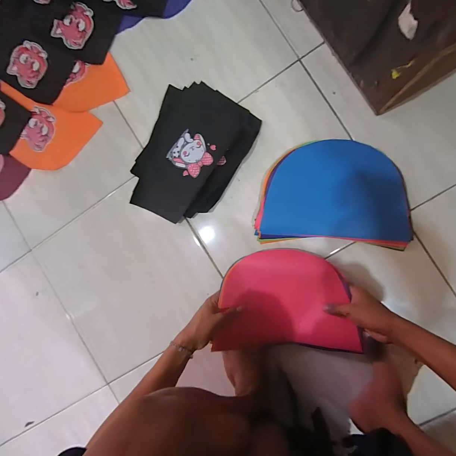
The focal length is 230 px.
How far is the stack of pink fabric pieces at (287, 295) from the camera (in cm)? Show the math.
Edges: (212, 342), (364, 341)
True size ≈ 30.7 cm
Size in pixels = sqrt((364 - 212)^2 + (342 - 341)^2) = 152 px
Distance = focal length * true size / size in pixels = 230 * 30.7 / 152 = 46.5 cm
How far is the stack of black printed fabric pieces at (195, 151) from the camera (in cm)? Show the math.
Edges: (220, 92), (161, 217)
True size ≈ 30.8 cm
Size in pixels = sqrt((220 - 161)^2 + (217 - 92)^2) = 138 px
Distance = focal length * true size / size in pixels = 230 * 30.8 / 138 = 51.3 cm
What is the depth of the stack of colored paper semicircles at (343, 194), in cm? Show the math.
Edges: (254, 219), (411, 219)
True size ≈ 32.9 cm
Size in pixels = 411 - 254 = 157 px
Distance = focal length * true size / size in pixels = 230 * 32.9 / 157 = 48.2 cm
